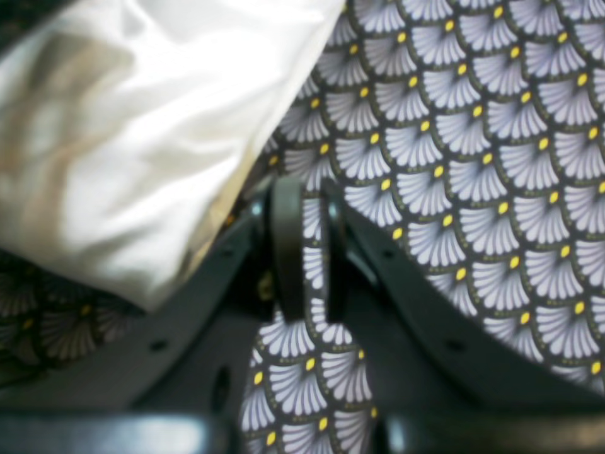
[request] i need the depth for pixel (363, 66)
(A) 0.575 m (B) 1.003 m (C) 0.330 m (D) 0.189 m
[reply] (D)
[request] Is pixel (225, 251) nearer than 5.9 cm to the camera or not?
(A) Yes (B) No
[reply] (B)
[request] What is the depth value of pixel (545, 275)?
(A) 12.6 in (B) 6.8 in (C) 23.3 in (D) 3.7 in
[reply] (B)
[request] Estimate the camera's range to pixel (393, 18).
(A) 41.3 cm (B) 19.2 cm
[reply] (B)
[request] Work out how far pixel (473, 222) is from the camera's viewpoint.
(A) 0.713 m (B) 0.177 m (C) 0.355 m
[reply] (B)
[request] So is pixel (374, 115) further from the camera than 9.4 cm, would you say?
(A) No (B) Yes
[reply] (B)
